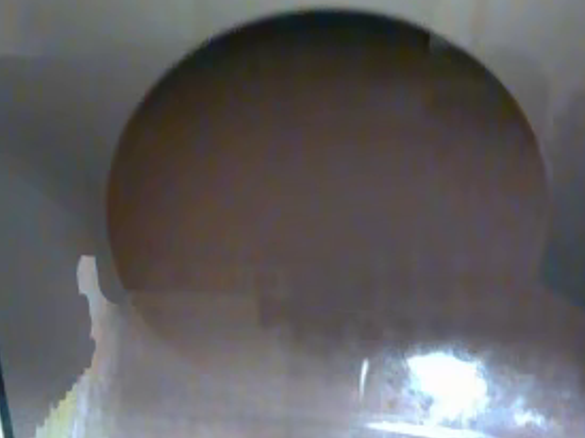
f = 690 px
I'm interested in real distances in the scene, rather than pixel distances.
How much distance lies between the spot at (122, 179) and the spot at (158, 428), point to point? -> 3.6 centimetres
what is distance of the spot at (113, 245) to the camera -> 8.1 centimetres
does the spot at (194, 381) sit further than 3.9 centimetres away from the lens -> yes
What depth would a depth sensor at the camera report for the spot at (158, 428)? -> 9.2 centimetres
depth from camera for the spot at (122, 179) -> 7.7 centimetres
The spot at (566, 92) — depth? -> 7.4 centimetres
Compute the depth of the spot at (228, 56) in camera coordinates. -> 7.1 centimetres
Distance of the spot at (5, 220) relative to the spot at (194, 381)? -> 3.1 centimetres
